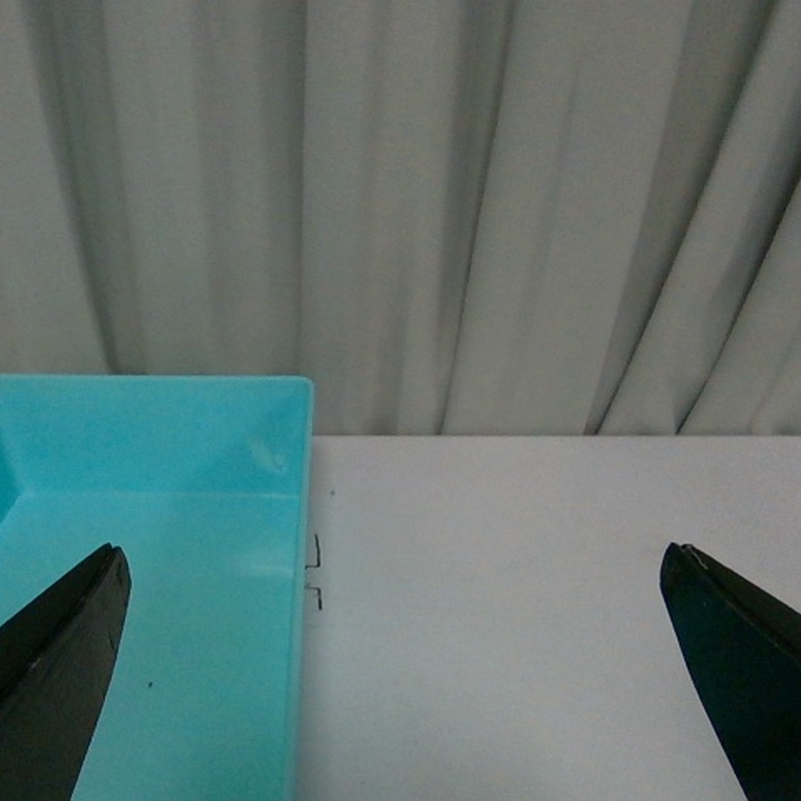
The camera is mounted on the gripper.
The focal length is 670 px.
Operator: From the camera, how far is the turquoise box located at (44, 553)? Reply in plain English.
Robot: 0.462 metres or so.
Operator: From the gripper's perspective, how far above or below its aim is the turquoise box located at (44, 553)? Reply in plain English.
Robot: Roughly 0.248 metres down.
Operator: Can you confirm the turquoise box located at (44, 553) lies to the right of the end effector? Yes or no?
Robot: No.
